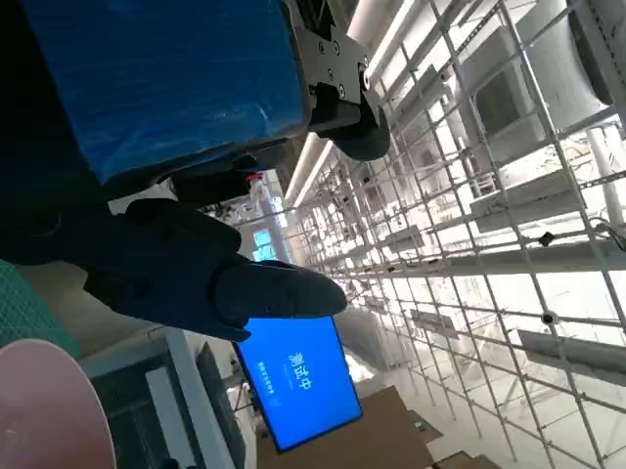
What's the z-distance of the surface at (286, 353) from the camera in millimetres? 1096 millimetres
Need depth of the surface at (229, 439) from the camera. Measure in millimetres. 1088 millimetres
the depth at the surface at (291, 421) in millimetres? 1080 millimetres
